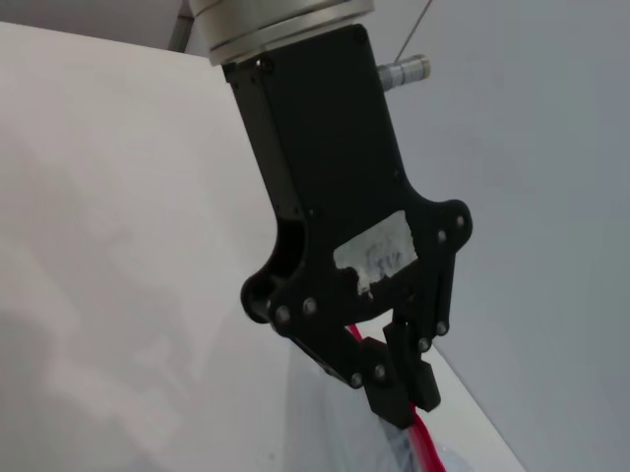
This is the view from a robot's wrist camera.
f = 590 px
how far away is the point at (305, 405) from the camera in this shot Around 0.429 m.
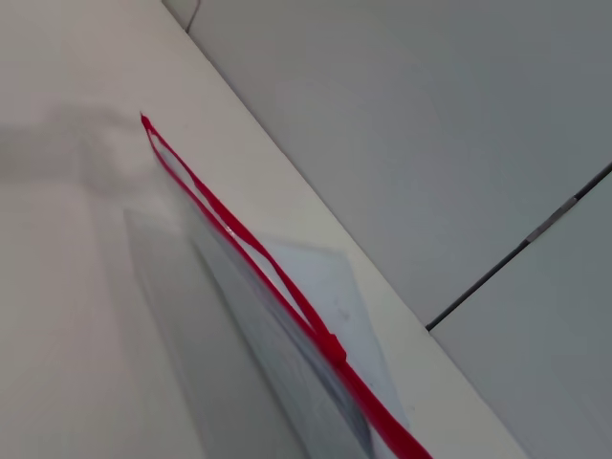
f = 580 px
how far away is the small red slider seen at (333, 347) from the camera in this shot Around 0.408 m.
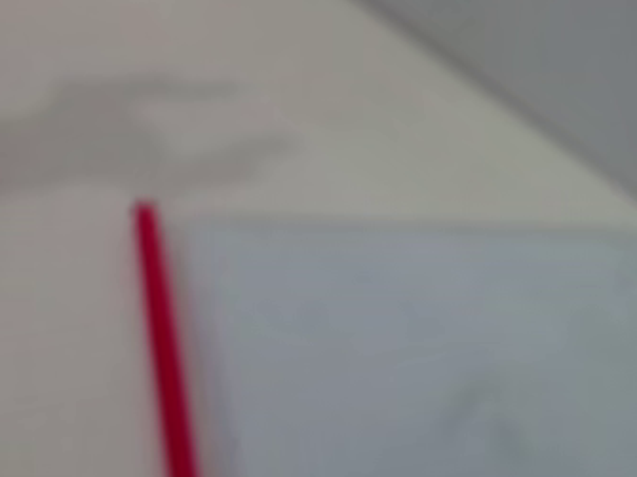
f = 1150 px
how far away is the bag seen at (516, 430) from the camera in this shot Around 0.398 m.
